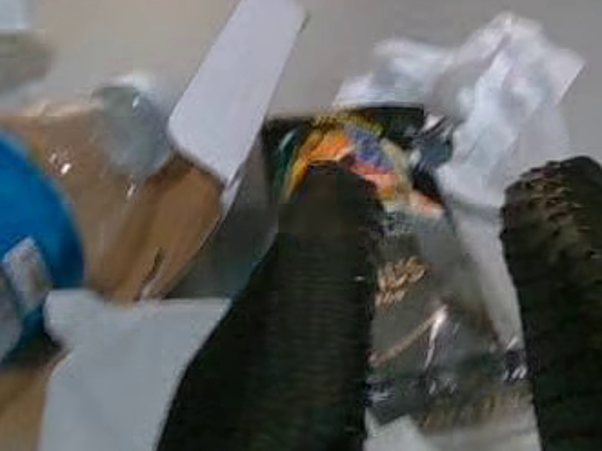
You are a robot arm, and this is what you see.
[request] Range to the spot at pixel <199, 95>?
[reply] 18.5 cm
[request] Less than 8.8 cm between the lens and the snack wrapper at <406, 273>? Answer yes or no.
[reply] No
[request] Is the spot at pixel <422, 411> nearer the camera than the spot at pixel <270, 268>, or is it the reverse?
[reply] The spot at pixel <270, 268>
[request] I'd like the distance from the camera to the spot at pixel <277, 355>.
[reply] 6.6 cm
